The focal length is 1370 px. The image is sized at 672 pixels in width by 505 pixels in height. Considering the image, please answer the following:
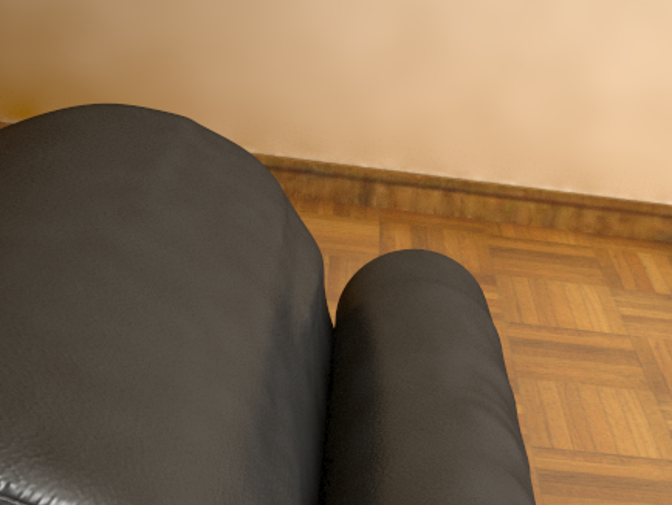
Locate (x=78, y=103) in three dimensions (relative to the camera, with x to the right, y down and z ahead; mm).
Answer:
(-608, -359, 3334)

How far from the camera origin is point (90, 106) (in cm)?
109

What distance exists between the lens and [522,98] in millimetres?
3298

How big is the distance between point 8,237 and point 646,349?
2.13m

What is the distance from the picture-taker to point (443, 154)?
11.0ft

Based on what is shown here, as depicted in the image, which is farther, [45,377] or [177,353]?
[177,353]

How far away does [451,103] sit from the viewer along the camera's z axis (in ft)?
10.8

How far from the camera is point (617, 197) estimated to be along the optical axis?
11.1 feet

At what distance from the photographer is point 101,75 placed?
331 cm

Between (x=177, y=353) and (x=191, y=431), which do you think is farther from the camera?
(x=177, y=353)

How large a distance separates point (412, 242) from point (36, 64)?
981mm

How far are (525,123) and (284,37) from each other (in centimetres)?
62

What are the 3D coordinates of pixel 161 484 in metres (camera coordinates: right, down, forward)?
(-0.08, 0.10, 0.64)

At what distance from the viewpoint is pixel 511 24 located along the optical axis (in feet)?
10.6

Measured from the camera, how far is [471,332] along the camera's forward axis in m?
1.00

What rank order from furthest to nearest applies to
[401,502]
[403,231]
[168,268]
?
[403,231] → [168,268] → [401,502]

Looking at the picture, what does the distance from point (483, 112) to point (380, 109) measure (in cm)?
25

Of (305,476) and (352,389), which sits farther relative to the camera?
(352,389)

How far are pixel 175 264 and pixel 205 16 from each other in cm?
248

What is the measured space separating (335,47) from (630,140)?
76cm

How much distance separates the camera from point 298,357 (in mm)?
924

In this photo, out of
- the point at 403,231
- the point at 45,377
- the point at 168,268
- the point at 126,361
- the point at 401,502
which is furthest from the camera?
the point at 403,231

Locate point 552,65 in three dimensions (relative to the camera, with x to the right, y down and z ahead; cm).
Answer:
(52, -45, 327)
